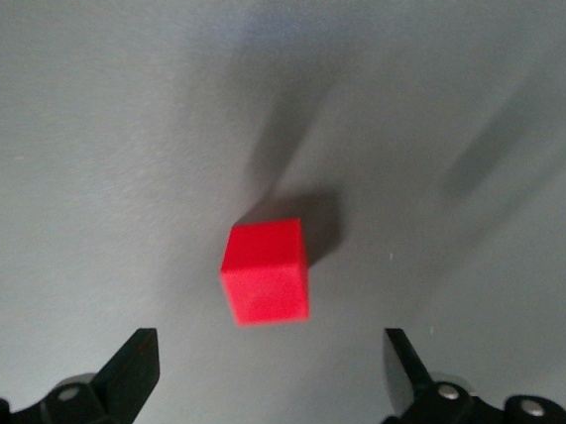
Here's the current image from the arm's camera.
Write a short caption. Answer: A red cube sits on a plain grey surface between two open gripper fingers.
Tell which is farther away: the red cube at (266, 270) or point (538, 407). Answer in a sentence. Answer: The more distant is the red cube at (266, 270).
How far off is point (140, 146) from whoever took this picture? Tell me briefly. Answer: Somewhere near 17.4 centimetres.
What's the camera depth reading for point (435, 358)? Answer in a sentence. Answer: It's about 24.8 centimetres away.
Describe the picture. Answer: A red cube rests on a grey surface streaked with soft shadows, with two black gripper fingers reaching in from the bottom corners.
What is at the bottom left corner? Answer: It is a black gripper finger with a screw in it.
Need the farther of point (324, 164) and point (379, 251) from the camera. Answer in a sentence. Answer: The farther one is point (379, 251).
